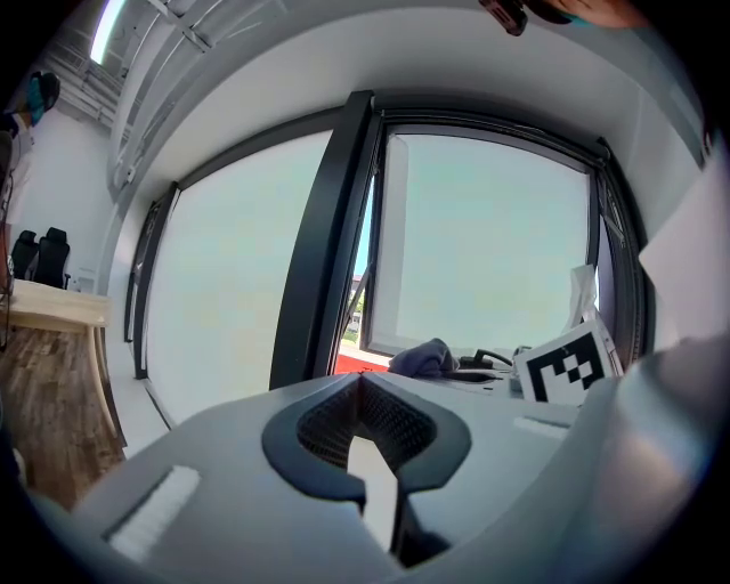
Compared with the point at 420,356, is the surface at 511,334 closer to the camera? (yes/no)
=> no
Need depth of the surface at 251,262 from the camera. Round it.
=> 0.56 m
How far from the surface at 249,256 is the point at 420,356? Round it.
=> 0.66 m
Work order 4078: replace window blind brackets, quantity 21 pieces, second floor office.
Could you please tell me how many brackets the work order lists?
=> The work order lists 21 pieces.
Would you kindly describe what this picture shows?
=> A wide-angle view from a gripper shows a bright indoor room with large dark-framed windows, a wooden-topped table and some items near the windowsill.
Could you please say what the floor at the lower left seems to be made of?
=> It seems to be made of wood or wood-look planks.
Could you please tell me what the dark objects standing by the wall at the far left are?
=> Black office chairs
